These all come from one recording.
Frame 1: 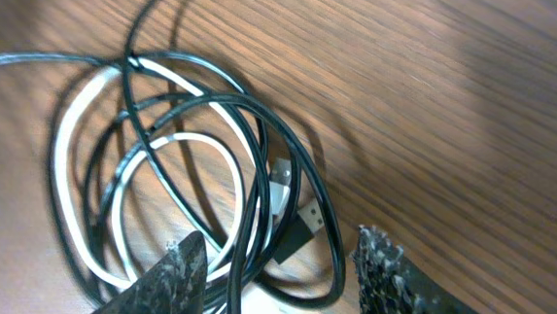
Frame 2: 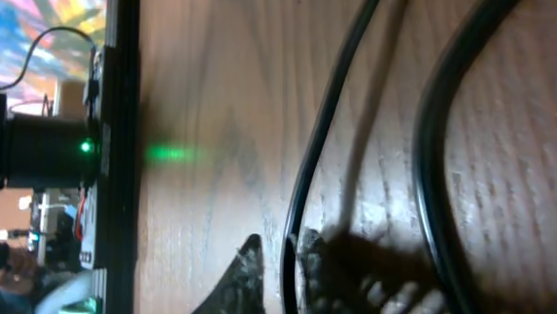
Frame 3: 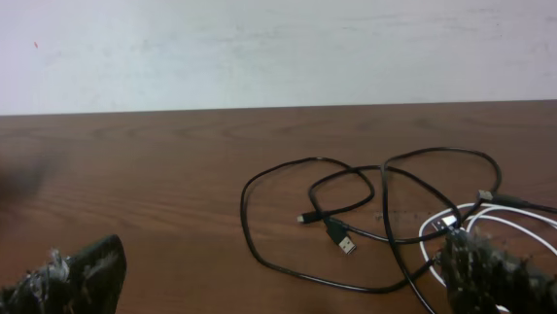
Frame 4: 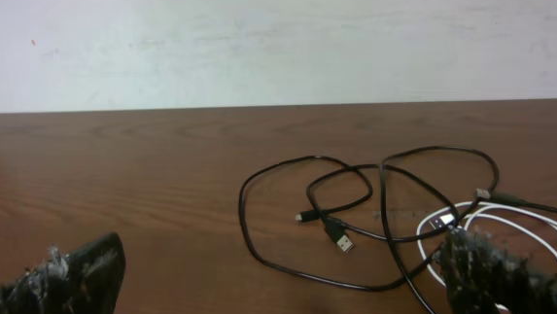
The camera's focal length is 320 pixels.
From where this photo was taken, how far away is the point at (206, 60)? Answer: 24.6 in
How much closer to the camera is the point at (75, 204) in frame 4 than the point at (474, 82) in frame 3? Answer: 3.9 in
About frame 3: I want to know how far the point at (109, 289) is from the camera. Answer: 3.4 in
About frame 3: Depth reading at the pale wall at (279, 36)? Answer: 22.5 in
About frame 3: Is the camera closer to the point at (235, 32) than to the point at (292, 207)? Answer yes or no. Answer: no
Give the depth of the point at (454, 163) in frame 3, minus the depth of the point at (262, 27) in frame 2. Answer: 10.8 in
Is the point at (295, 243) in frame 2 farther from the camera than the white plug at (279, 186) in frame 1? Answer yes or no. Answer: no
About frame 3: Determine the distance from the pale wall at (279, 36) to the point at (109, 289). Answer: 21.7 in
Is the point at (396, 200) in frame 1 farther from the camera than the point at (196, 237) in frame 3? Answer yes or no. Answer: no
